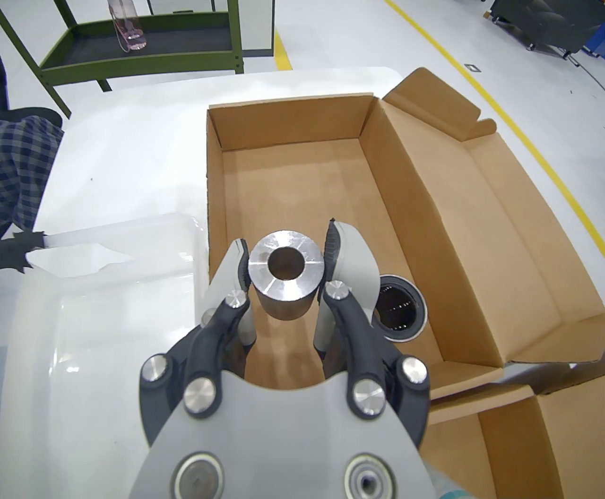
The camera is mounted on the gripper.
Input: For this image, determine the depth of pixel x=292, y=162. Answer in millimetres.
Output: 313 mm
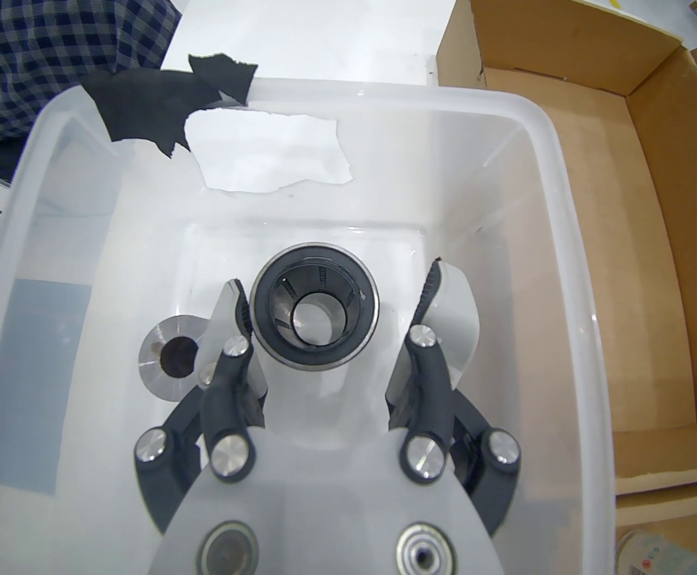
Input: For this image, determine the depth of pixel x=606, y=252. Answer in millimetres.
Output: 186 mm
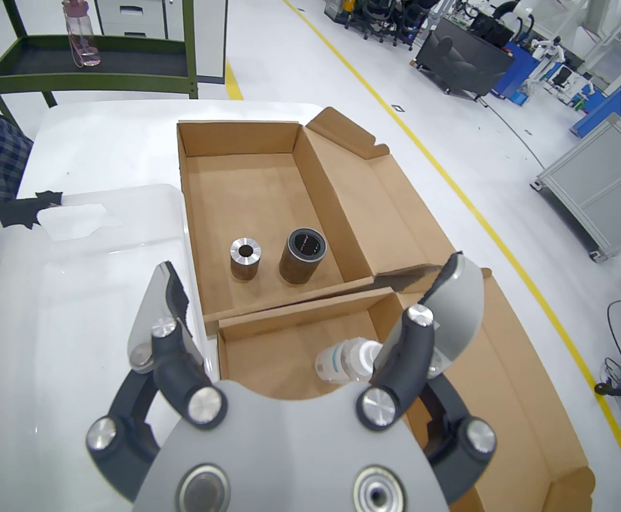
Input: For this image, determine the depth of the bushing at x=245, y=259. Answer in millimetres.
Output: 287 mm
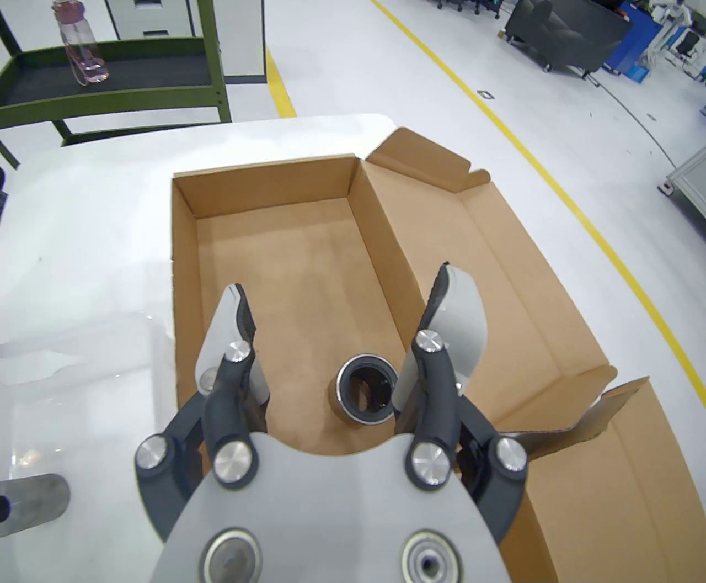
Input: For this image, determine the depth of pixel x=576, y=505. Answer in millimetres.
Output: 197 mm
